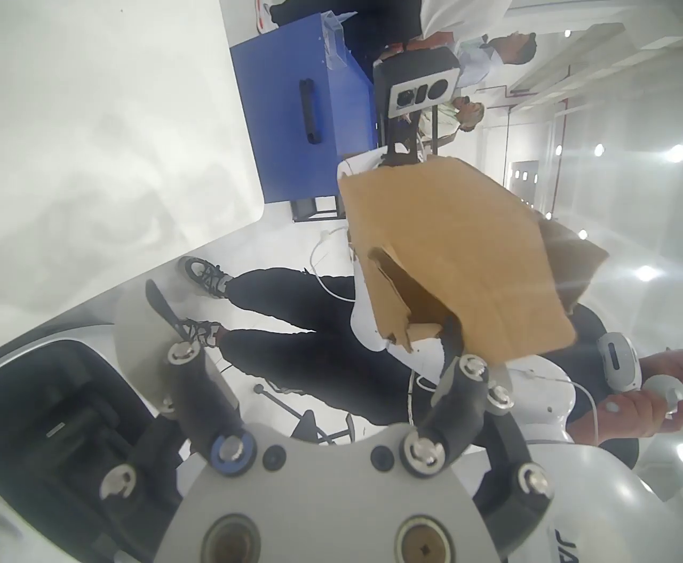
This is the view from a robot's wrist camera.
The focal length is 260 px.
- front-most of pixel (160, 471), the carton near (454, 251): pixel (160, 471)
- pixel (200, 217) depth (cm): 44.1
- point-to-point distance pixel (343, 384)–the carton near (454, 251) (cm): 65.7
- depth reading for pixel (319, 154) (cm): 65.7
